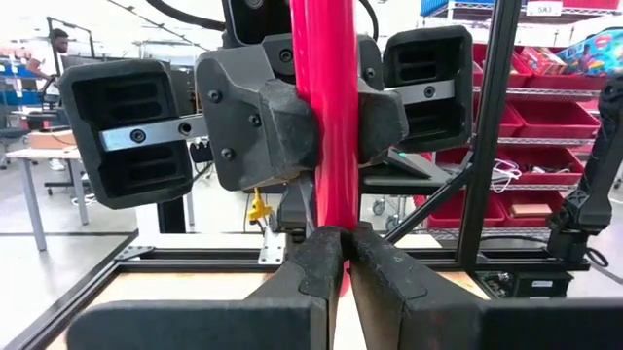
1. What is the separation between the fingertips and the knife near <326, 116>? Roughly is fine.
Distance from the claw tips to the knife near <326, 116> is estimated at 4 cm.
